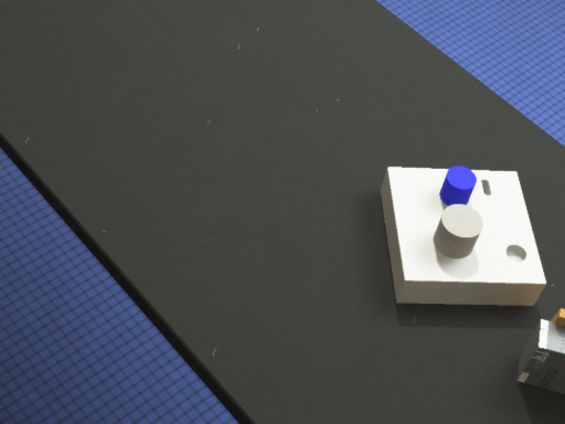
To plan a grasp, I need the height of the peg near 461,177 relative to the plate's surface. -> 3.1 centimetres
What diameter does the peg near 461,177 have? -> 3.2 centimetres
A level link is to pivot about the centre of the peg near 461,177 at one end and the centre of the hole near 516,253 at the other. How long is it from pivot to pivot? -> 9.0 centimetres
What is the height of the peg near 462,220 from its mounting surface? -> 3.6 centimetres
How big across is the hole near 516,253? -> 2.2 centimetres
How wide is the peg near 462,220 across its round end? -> 4.2 centimetres
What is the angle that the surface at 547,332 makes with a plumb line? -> 90°
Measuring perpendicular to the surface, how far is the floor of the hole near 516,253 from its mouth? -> 1.1 centimetres
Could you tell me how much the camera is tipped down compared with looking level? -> 51°
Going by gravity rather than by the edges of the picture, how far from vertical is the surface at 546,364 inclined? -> 0°
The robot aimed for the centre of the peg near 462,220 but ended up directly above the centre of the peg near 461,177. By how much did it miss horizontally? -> 6.2 centimetres
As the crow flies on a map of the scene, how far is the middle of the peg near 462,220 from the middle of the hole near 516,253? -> 6.5 centimetres
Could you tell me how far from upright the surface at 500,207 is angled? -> 90°
